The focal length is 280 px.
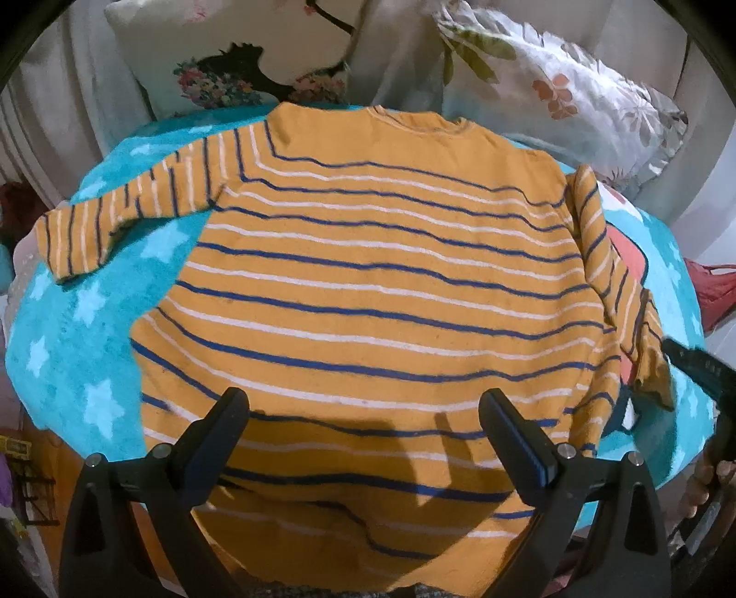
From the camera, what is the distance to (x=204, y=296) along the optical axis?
0.621 ft

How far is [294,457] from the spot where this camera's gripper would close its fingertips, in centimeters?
6.1

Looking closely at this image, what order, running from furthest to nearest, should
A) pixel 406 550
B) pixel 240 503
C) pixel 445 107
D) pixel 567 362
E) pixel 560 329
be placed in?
pixel 445 107 → pixel 560 329 → pixel 567 362 → pixel 240 503 → pixel 406 550

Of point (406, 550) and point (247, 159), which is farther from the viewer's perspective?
point (247, 159)

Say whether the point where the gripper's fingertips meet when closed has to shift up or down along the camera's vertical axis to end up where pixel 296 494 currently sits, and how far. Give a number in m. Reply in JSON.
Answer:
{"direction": "down", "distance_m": 0.066}

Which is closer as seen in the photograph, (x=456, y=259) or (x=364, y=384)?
(x=364, y=384)

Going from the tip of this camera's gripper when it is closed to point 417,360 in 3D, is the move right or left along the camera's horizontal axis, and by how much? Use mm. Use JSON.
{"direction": "right", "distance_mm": 35}

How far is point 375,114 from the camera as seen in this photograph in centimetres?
30.8

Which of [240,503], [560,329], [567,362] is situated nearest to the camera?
[240,503]

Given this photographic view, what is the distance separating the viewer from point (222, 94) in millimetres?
286

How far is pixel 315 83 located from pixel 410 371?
0.395 meters

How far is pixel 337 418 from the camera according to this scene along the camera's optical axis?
0.521 feet

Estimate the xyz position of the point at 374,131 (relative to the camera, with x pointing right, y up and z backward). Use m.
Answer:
(0.012, 0.212, -0.291)

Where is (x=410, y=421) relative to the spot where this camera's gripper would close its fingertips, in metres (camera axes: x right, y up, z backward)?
(0.028, -0.033, -0.028)

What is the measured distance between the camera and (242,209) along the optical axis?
0.226 m

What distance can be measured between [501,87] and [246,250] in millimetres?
395

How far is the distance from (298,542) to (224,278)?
0.190 m

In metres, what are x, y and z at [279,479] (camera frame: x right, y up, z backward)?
(-0.046, -0.093, -0.129)

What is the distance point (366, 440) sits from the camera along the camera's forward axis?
5.74 inches

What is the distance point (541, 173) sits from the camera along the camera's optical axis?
294 millimetres

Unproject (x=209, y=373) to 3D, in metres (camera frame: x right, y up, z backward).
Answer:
(-0.099, -0.042, -0.160)

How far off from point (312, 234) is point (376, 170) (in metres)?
0.103

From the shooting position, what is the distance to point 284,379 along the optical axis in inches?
6.63

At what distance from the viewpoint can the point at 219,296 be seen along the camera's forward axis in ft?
0.623

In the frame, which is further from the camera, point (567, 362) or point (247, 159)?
point (247, 159)

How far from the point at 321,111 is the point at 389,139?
107 millimetres
